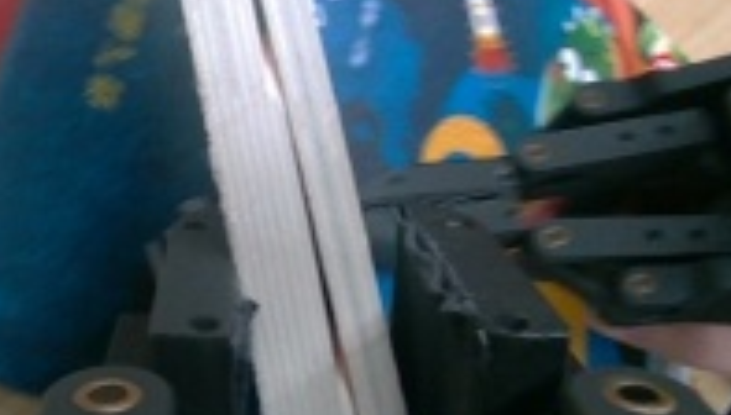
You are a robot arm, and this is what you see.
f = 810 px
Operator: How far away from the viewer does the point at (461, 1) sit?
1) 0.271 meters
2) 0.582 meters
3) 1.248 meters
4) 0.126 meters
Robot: 1) 0.271 meters
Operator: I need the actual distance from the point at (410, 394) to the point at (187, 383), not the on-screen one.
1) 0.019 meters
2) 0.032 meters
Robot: 2) 0.032 meters
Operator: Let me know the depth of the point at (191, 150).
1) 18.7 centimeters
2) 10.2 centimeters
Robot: 1) 18.7 centimeters
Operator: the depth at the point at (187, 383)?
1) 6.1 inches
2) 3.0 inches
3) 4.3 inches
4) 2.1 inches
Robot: 2) 3.0 inches
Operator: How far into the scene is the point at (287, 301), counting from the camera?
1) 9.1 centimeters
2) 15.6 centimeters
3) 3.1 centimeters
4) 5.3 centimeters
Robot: 1) 9.1 centimeters
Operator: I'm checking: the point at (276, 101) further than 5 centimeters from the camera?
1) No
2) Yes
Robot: 2) Yes
